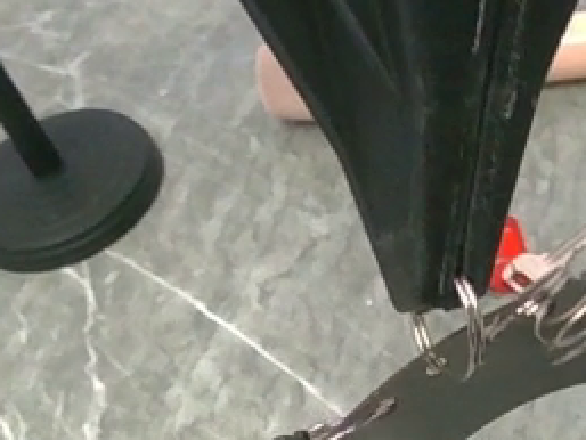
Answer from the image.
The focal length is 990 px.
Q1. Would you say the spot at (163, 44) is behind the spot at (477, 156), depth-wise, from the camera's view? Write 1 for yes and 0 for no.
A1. 1

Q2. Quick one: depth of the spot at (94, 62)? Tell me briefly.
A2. The spot at (94, 62) lies at roughly 64.1 centimetres from the camera.

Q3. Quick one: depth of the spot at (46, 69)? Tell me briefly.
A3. Seen from the camera, the spot at (46, 69) lies at a depth of 65.0 centimetres.

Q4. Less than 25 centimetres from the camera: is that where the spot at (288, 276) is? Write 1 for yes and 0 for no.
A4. 0

